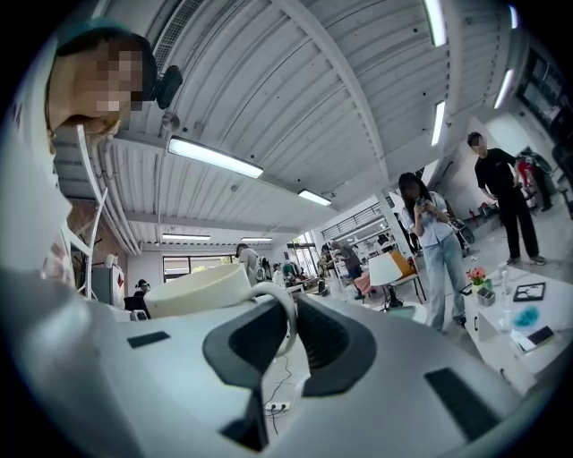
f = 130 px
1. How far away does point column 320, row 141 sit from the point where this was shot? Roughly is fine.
203 cm
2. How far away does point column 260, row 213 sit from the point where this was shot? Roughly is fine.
376 cm
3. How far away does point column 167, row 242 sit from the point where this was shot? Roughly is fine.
362 cm
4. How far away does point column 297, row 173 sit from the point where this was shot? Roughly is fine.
265 cm
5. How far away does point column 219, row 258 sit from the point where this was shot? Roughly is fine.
509 cm
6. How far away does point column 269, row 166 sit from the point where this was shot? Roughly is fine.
229 cm
